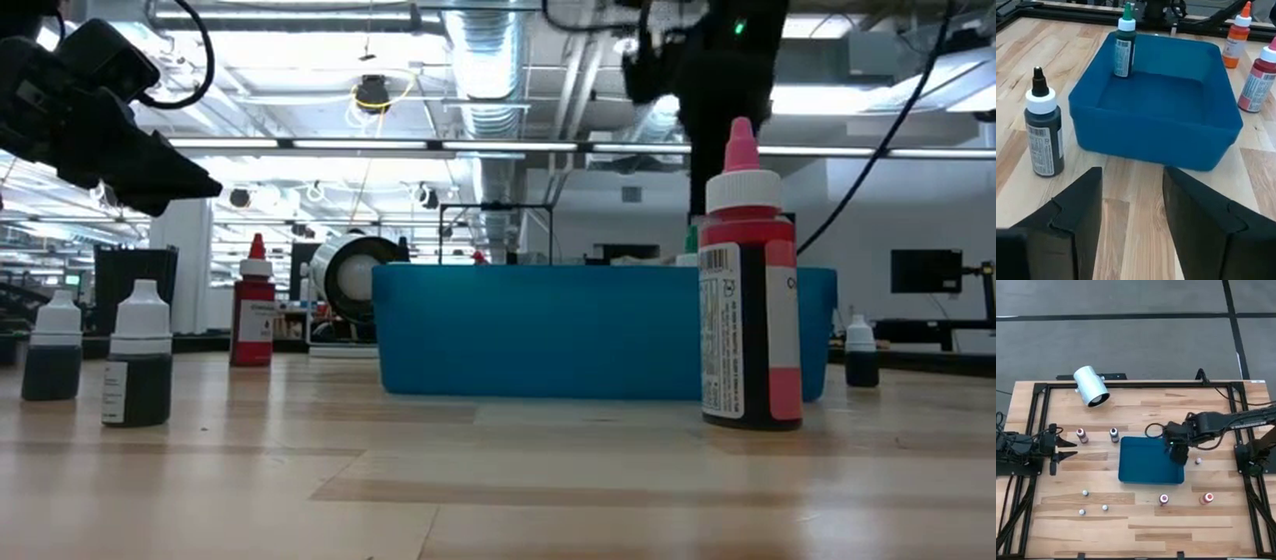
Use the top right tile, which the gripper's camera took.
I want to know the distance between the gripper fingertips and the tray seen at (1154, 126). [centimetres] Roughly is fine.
approx. 17 cm

